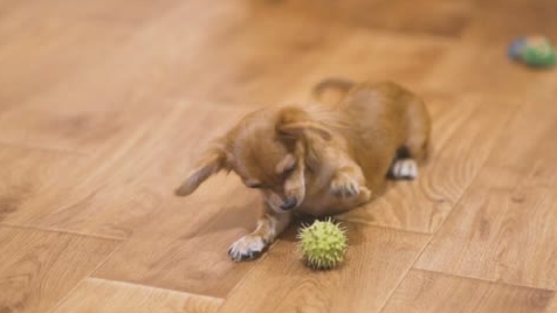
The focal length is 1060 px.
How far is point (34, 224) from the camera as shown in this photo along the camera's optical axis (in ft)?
7.61

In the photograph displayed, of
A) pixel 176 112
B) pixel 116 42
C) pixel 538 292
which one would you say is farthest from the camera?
pixel 116 42

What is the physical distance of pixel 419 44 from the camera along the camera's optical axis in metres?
3.25

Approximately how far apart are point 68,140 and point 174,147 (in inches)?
11.2

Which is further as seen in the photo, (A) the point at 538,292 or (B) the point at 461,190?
(B) the point at 461,190

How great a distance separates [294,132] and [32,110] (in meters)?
1.11

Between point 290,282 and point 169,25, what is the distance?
1639mm

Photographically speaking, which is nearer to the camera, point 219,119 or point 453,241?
point 453,241

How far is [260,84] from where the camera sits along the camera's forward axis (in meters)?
3.01

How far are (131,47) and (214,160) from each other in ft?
4.39

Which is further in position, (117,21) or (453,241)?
(117,21)

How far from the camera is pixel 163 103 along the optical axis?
2915mm

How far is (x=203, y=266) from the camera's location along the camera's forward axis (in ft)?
7.00

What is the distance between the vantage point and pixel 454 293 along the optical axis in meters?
1.99

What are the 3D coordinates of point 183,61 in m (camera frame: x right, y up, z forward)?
(-0.29, 0.29, 3.20)

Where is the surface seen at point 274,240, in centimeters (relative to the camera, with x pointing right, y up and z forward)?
(-1, -17, 220)

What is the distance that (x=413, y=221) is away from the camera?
7.42 feet

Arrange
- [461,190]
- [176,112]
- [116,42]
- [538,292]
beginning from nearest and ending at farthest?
[538,292], [461,190], [176,112], [116,42]

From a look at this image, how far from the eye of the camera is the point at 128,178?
2.51m

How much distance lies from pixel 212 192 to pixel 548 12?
60.6 inches

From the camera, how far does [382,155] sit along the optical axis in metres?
2.31

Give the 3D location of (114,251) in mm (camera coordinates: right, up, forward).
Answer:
(-342, -198, 2206)

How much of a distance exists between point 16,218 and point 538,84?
1469mm
